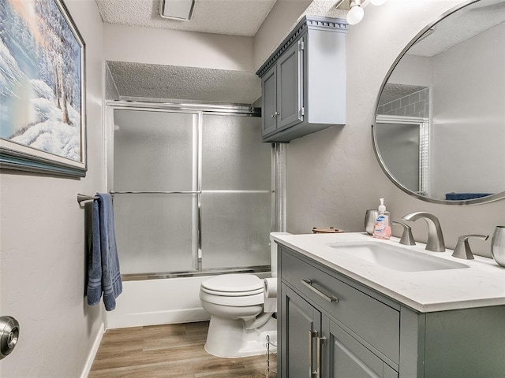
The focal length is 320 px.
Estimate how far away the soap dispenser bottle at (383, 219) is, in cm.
145.5
